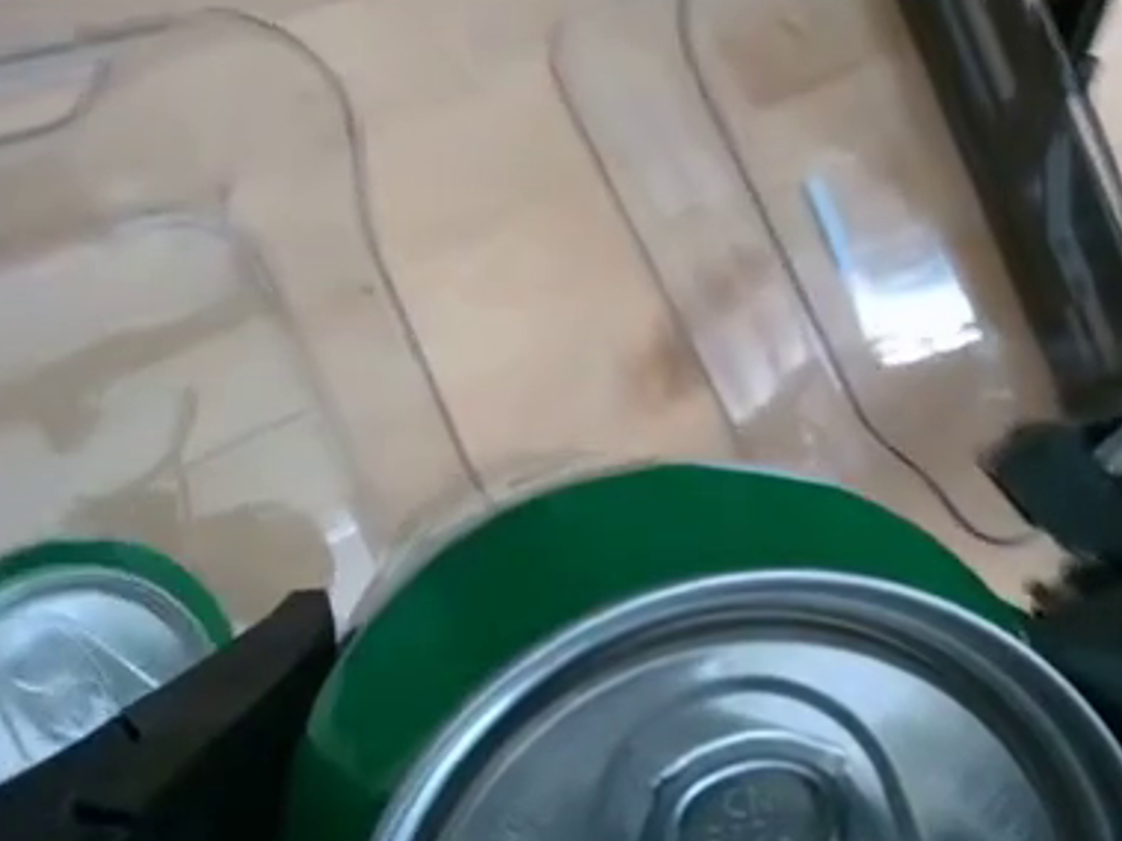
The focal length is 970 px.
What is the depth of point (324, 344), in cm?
33.4
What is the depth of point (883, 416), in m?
0.432
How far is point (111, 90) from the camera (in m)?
0.310
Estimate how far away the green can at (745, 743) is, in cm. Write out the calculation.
Physical size: about 6.0 cm
Edges: (303, 743), (1111, 743)
Size in pixels = 1111 - 303 = 808 px
Depth = focal length * physical size / size in pixels = 970 * 6.0 / 808 = 7.2 cm
